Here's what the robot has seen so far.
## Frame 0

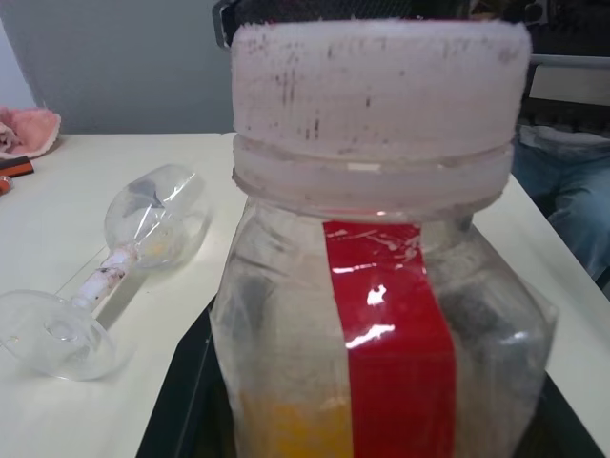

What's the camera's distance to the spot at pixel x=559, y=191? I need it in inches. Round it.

35 in

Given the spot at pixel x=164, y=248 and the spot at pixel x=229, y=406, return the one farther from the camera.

the spot at pixel x=164, y=248

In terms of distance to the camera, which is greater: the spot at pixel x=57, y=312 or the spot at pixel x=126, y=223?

the spot at pixel x=126, y=223

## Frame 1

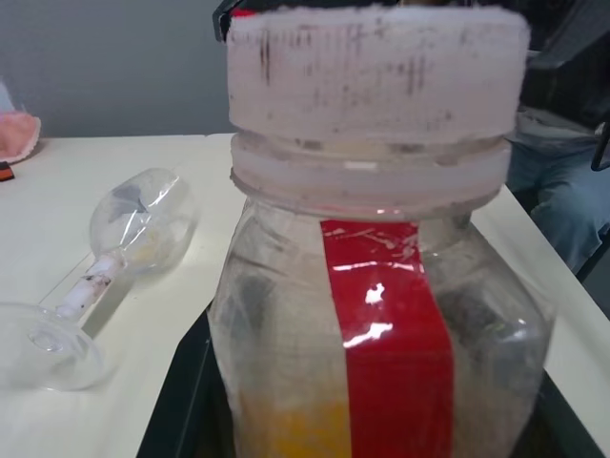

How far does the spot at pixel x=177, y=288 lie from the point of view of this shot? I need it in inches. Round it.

11 in

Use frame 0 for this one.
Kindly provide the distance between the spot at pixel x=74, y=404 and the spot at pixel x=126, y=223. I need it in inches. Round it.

5 in

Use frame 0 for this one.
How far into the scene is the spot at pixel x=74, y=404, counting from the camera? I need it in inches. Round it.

8 in

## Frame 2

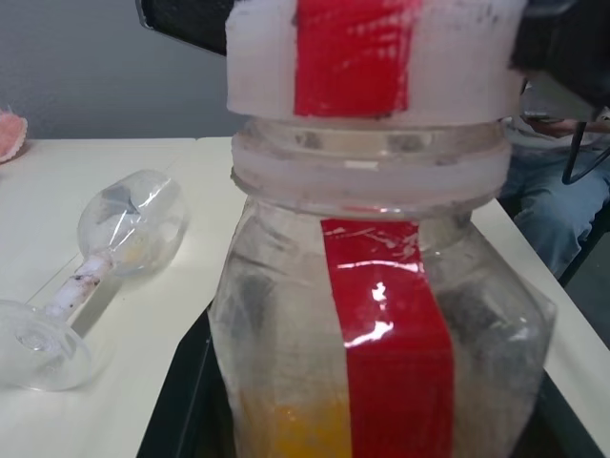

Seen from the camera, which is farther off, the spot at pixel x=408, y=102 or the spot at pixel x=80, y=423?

the spot at pixel x=80, y=423

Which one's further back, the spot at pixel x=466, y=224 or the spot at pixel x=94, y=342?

the spot at pixel x=94, y=342

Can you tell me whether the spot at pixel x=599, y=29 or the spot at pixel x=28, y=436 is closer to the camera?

the spot at pixel x=599, y=29

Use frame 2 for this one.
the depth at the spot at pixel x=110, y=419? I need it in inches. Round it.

8 in

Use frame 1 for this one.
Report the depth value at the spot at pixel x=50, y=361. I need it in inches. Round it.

8 in

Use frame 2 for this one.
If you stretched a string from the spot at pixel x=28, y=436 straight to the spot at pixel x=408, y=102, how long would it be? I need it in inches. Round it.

9 in

